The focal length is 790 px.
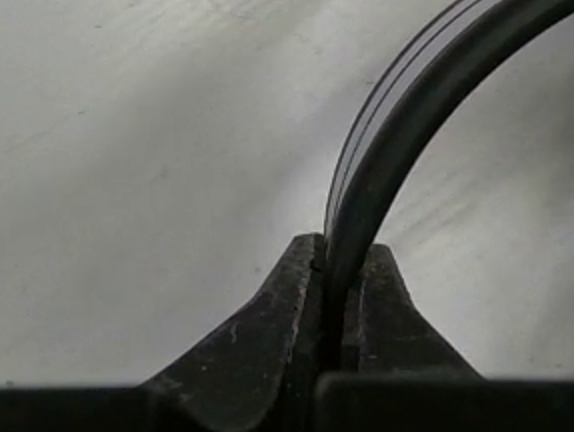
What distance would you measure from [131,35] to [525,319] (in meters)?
0.13

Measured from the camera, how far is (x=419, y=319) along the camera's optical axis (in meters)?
0.10

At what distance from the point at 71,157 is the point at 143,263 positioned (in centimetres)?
3.2

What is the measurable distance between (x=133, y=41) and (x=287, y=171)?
0.166ft

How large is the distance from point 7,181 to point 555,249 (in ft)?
0.48

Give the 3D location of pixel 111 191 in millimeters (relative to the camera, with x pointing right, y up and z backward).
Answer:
(-44, 7, -205)

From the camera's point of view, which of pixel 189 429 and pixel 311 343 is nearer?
pixel 189 429

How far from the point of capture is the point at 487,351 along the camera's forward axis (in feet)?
0.73

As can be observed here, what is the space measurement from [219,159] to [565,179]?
0.314 feet

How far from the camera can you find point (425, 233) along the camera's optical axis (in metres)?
0.21

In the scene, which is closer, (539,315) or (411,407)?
(411,407)

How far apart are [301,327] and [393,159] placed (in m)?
0.03

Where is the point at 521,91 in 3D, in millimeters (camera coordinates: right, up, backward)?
(64, 34, -207)

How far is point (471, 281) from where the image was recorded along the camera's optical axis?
0.713ft

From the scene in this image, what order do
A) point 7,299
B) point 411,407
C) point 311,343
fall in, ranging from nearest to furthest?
point 411,407 < point 311,343 < point 7,299

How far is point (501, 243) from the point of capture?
0.708 feet

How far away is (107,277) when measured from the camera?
20.9 cm

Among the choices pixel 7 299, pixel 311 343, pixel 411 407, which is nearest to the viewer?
pixel 411 407

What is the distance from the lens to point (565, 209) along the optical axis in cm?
21.5

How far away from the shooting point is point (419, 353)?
0.09m

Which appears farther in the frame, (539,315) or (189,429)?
(539,315)

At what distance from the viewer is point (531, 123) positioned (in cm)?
20.9

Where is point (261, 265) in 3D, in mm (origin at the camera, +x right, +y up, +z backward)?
(-6, -13, -212)
